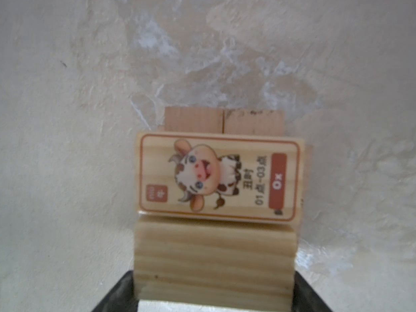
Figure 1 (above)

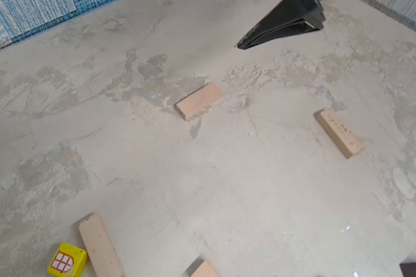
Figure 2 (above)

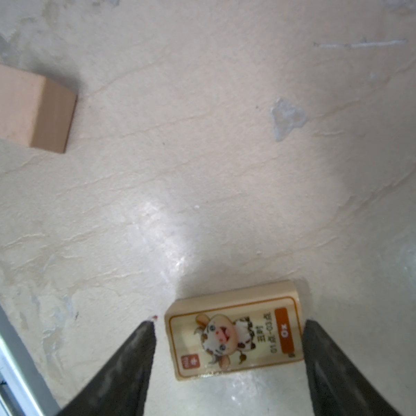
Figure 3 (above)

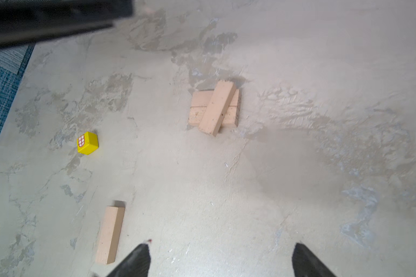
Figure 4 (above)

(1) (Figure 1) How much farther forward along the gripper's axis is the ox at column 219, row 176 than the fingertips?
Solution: 7 mm
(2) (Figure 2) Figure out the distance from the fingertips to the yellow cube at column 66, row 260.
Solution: 252 mm
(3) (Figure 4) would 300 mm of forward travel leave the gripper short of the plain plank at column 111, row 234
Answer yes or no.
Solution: no
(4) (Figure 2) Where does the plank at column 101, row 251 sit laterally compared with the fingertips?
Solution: left 110 mm
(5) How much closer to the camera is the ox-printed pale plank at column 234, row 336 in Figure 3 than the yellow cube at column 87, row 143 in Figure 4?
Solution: 230 mm
